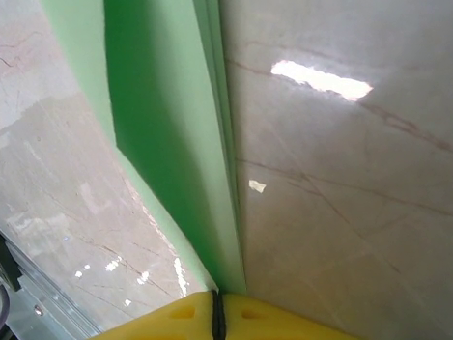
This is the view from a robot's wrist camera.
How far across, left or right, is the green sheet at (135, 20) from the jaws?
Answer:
Left: 1.4 centimeters
